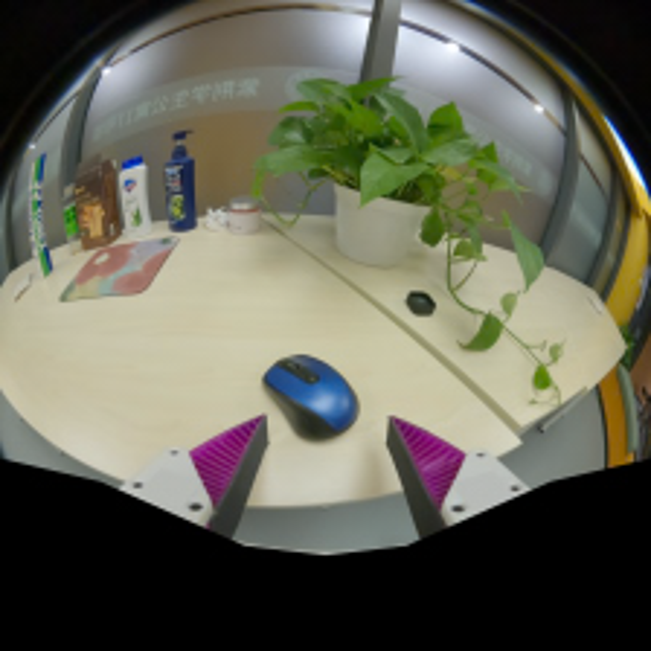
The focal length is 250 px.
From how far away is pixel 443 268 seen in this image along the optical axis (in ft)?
1.631

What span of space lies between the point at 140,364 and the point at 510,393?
0.458m

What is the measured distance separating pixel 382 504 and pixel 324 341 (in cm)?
103.7

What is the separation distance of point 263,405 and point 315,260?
0.286m

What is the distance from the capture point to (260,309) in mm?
321

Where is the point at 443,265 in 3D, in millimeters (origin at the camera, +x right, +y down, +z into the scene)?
(258, -129, 509)

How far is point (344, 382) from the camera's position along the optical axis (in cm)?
21.7

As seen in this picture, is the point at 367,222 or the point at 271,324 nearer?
the point at 271,324

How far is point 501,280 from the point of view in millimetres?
527

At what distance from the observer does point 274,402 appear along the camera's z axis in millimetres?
227

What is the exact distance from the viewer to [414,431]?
0.131 metres

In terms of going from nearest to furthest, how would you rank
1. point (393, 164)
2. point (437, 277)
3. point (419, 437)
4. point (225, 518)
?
point (225, 518)
point (419, 437)
point (393, 164)
point (437, 277)

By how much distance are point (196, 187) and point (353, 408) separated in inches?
27.92

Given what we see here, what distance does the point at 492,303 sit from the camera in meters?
0.426

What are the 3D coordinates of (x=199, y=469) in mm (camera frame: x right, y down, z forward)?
(-55, 62, 86)

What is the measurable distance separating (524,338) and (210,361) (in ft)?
1.641

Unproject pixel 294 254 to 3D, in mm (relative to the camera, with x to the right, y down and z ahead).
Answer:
(-55, -126, 442)

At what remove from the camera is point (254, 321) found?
0.304 meters

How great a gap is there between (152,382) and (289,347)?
15.8 centimetres

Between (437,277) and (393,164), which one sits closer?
(393,164)

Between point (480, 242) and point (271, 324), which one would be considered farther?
point (480, 242)

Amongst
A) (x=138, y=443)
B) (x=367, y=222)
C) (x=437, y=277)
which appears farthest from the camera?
(x=437, y=277)

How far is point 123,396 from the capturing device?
0.191 metres
